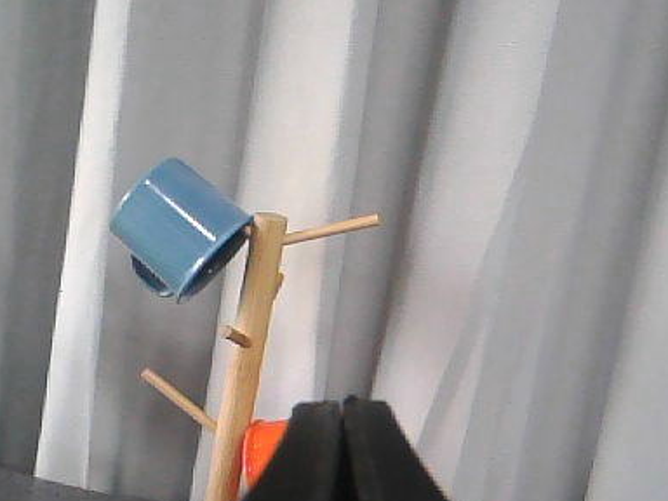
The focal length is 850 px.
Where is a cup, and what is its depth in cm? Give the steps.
Position in the image: (180, 228)
Edges: (127, 193), (219, 267)
Size in pixels = √((219 − 127)² + (267 − 193)²) = 118 px
Real size ≈ 7.4 cm
Depth = focal length × real size / size in pixels = 850 × 7.4 / 118 = 53.3 cm
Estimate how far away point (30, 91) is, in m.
0.688
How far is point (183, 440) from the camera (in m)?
0.746
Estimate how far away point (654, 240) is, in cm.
61.8
